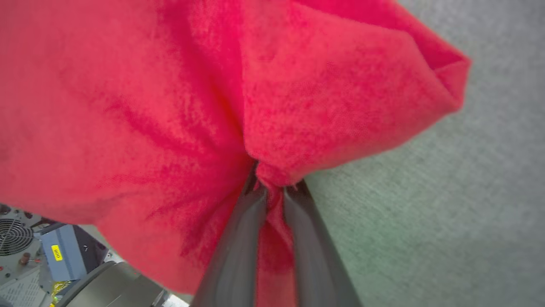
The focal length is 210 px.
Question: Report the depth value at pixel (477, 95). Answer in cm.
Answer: Roughly 7.8cm

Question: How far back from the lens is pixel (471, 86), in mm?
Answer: Roughly 78mm

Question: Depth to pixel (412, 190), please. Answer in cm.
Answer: Roughly 8.8cm

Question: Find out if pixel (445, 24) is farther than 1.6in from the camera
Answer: Yep

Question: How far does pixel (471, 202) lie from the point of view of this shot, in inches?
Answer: Roughly 3.3in

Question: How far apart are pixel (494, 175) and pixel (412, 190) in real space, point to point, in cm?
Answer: Roughly 3.3cm

